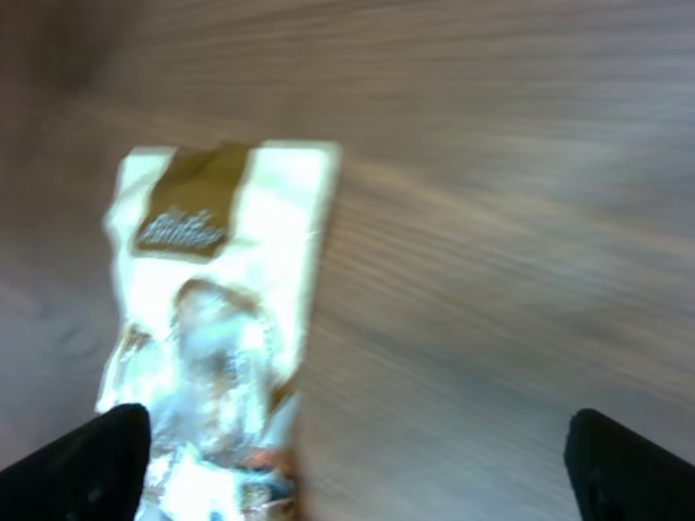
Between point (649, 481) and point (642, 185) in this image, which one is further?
point (642, 185)

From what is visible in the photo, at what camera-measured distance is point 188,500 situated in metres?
0.25

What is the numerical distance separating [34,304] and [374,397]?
0.996ft

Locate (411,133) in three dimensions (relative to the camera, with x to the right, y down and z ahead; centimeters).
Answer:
(2.8, -5.5, 20.3)

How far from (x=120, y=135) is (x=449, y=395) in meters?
0.26

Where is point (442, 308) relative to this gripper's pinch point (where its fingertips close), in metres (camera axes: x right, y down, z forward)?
(0.038, -0.014, 0.105)

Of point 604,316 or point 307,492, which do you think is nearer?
point 604,316

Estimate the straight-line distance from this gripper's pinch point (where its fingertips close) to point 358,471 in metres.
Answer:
0.15

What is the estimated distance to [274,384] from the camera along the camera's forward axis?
0.780 ft

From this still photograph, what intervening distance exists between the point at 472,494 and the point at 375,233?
4.72 inches

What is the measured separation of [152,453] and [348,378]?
125 mm

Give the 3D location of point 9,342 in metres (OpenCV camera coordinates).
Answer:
(-0.283, 0.069, 0.400)

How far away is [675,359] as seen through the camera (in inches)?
6.18

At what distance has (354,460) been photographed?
0.747 ft

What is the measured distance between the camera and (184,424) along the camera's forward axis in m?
0.25

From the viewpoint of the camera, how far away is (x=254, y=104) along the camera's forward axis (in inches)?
9.76

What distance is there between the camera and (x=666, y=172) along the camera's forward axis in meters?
0.16

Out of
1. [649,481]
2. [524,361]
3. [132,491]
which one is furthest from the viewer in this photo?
[524,361]

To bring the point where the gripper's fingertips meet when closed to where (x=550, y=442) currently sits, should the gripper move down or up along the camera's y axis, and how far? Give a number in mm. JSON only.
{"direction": "down", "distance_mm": 37}

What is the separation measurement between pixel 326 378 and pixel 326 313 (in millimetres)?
33

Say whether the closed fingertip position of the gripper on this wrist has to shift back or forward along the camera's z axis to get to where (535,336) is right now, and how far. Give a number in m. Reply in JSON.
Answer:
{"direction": "forward", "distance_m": 0.086}

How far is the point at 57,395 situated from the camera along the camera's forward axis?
367 mm

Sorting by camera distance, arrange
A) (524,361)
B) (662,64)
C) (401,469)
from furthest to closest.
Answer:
(401,469)
(524,361)
(662,64)

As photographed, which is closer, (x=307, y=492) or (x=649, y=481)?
(x=649, y=481)

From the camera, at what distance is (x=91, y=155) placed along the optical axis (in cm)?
32.4

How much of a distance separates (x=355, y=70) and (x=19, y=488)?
198 mm

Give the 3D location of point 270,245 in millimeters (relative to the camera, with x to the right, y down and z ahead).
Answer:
(-36, -7, 223)
